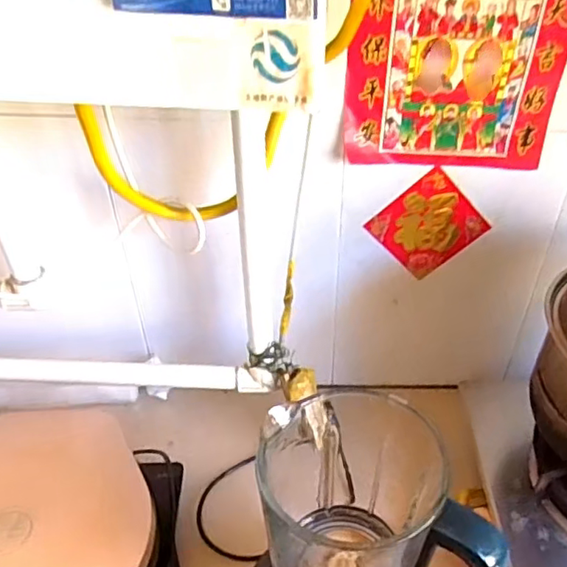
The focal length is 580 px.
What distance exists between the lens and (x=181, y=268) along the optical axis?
0.82 metres

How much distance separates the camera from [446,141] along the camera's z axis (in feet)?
2.36

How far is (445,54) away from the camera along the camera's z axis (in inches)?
26.05

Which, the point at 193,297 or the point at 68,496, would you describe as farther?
the point at 193,297

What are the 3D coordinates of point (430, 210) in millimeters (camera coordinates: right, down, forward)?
(201, -94, 775)

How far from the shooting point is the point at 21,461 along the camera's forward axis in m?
0.65

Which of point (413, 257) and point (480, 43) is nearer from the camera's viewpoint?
point (480, 43)

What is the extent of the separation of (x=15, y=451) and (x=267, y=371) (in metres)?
0.31

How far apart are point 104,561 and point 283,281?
368 mm

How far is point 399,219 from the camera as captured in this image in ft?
2.58

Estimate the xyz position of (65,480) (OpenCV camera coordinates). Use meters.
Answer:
(-0.237, 0.219, 0.634)

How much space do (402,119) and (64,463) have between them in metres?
0.56

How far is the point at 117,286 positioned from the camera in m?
0.88

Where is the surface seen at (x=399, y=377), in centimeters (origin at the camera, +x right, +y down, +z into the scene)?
(19.9, 16.2, 94.5)

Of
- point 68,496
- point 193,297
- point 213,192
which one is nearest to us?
point 68,496

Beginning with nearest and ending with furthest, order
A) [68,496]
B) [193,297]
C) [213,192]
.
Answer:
[68,496] → [213,192] → [193,297]

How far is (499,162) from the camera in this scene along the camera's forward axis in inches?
28.55

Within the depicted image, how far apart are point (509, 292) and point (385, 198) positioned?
246 mm

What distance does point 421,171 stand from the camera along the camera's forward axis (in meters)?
0.74

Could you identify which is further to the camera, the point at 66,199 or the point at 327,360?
the point at 327,360

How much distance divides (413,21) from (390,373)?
522 mm

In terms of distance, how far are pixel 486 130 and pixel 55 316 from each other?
697 mm

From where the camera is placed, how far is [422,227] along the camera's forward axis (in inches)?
31.11
